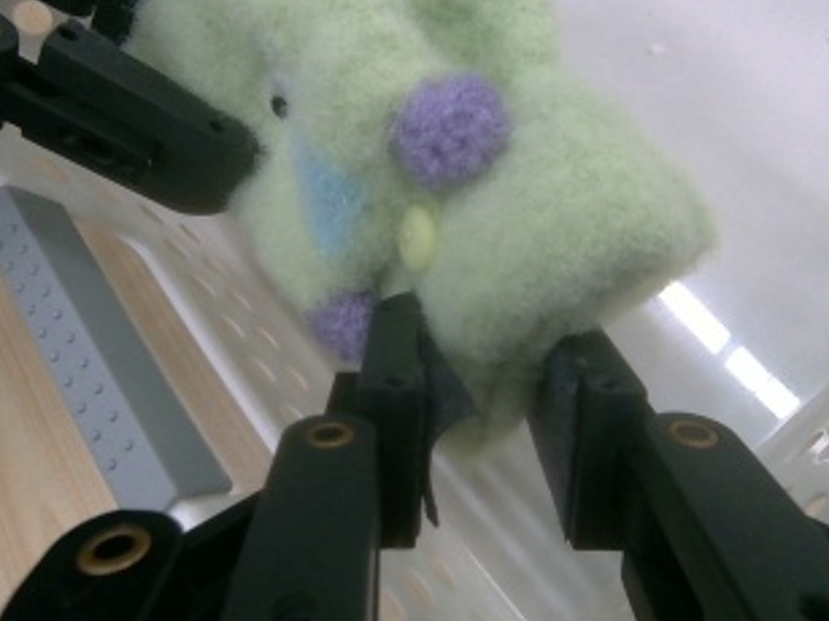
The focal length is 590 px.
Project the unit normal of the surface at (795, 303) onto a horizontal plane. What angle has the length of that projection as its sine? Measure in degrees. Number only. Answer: 0
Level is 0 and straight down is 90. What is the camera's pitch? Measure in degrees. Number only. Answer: 67
